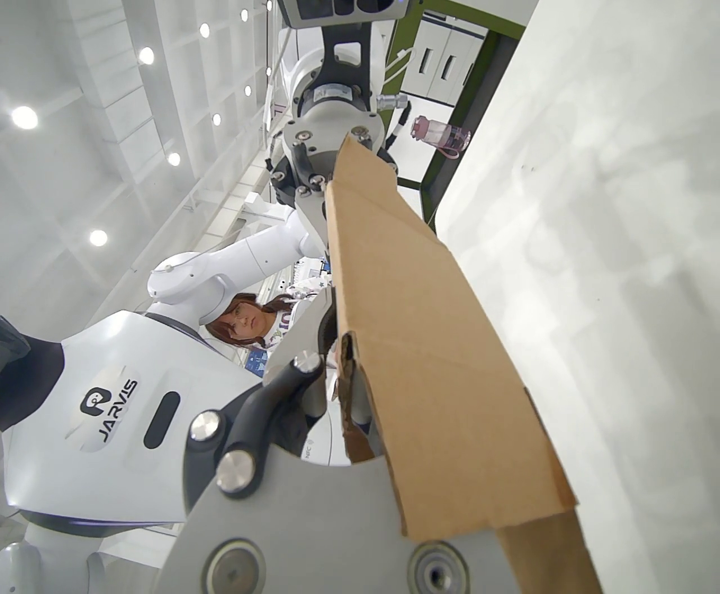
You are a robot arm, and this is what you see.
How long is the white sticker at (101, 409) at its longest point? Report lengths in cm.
9.9cm.
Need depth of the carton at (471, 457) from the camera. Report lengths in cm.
6.2cm.
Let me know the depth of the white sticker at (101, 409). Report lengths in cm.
29.6cm.
